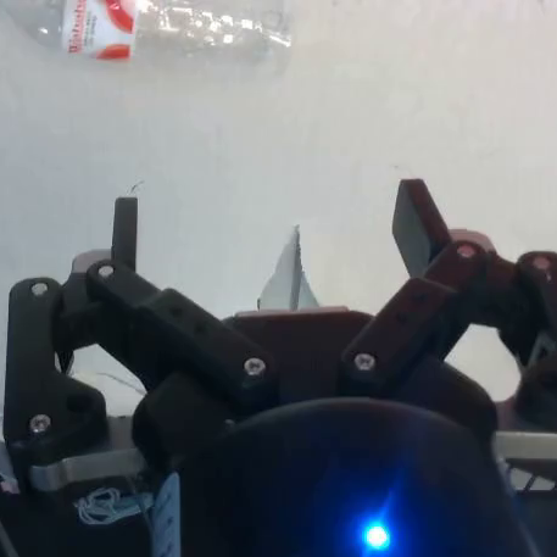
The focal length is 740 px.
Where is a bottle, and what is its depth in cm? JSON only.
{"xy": [102, 29], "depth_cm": 49.0}
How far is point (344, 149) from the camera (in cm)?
62.9
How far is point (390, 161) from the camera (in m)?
0.638
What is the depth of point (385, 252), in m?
0.718
